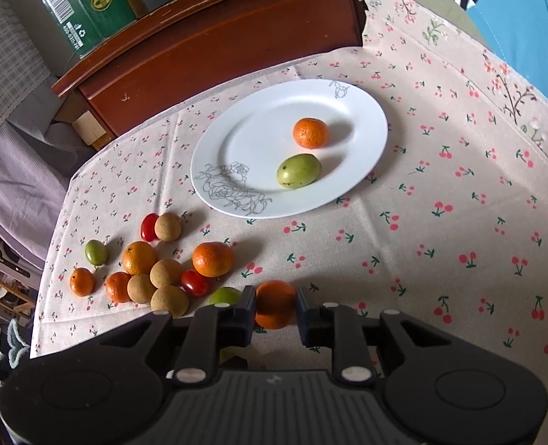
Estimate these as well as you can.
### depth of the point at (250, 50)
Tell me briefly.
The depth is 13.8 inches.

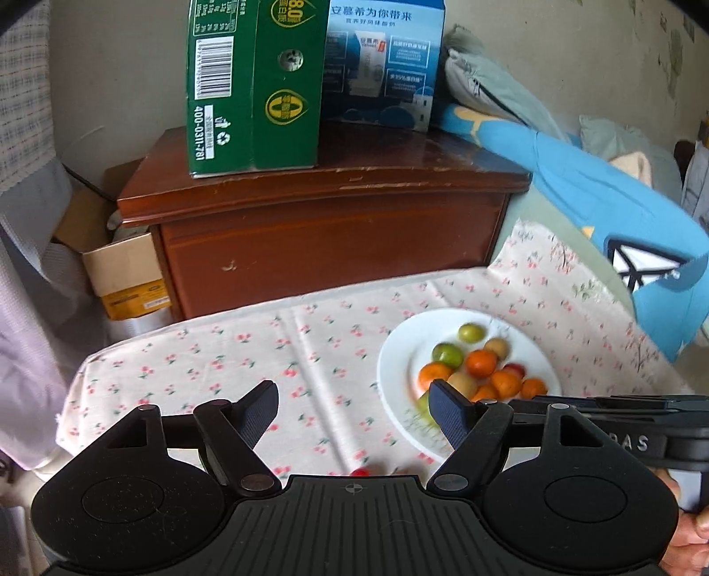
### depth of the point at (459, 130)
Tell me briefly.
The depth is 19.6 inches.

